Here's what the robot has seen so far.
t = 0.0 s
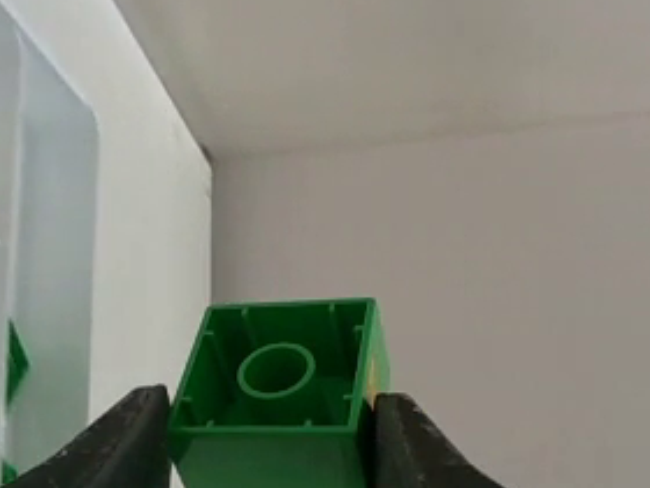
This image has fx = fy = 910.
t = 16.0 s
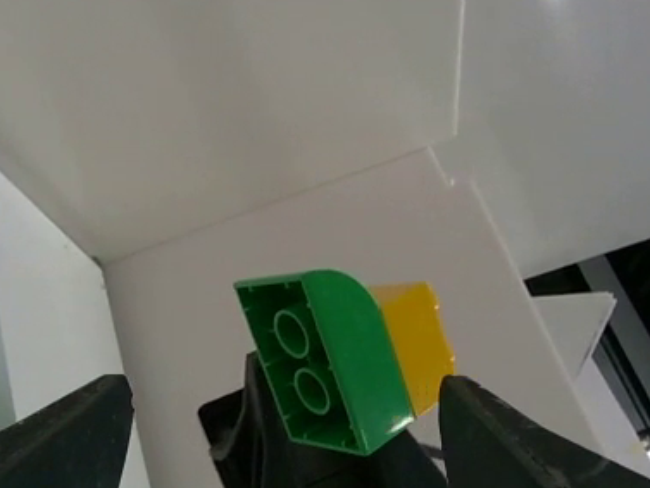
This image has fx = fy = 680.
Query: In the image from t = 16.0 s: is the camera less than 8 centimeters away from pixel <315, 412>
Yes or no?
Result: no
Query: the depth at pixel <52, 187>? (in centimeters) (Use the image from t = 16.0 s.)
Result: 81.2 centimeters
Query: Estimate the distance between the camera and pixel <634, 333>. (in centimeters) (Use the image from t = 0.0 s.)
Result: 83.2 centimeters
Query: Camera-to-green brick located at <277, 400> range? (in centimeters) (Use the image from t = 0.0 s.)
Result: 14.4 centimeters
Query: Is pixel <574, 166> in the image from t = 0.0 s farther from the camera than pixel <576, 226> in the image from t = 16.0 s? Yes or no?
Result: no
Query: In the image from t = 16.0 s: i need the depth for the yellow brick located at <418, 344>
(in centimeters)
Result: 17.1 centimeters
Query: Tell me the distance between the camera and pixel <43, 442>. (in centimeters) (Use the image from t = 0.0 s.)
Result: 43.6 centimeters
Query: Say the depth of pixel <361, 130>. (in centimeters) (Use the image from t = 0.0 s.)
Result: 91.3 centimeters
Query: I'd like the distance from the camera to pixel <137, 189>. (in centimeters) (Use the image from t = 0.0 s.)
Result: 68.1 centimeters
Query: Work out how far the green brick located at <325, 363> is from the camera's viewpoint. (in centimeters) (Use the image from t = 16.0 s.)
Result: 16.2 centimeters
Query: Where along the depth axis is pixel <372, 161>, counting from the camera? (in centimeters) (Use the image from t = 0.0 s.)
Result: 93.7 centimeters
